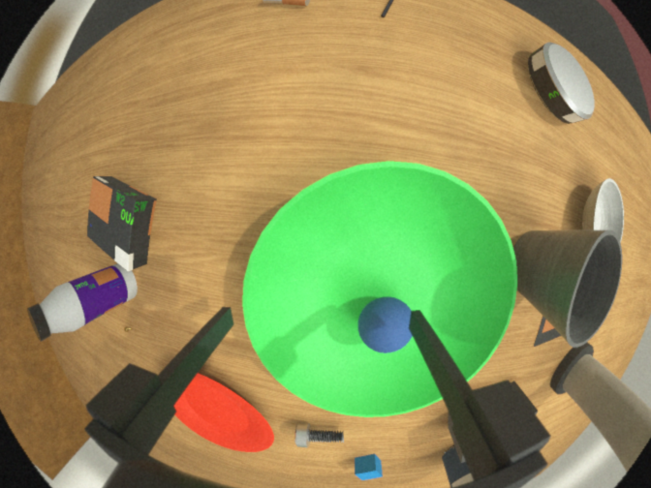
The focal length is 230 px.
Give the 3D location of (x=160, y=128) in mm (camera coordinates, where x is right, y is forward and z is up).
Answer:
(-157, 160, 109)

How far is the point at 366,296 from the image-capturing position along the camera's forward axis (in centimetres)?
16.7

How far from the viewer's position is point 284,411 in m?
0.204

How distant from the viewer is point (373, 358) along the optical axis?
6.81 inches

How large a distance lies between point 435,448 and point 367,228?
329 mm

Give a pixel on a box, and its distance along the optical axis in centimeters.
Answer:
(120, 221), 15.0 centimeters

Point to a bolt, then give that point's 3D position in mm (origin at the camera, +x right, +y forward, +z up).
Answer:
(315, 436), at (-13, 187, -206)

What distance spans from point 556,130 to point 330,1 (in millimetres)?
249

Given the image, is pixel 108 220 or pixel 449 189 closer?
pixel 449 189

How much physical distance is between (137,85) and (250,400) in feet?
1.232

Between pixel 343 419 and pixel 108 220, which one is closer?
pixel 108 220

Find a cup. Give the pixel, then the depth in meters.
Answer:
(561, 272), 0.087 meters

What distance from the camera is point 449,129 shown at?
14.2cm

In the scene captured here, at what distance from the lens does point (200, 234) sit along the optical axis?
174 mm

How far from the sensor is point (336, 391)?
6.22 inches

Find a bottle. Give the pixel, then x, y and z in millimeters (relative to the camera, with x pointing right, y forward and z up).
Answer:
(89, 299), at (-215, 127, -49)

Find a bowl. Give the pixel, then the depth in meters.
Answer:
(366,259), 0.162 meters

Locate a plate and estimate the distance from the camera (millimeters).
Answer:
(223, 416), 214 millimeters

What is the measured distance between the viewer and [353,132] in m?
0.150

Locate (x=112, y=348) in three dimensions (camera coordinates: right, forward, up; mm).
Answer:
(-336, 226, -161)

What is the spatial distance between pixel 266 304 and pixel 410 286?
10.4cm

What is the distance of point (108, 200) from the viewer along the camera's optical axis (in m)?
0.148

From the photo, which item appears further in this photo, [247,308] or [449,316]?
[449,316]
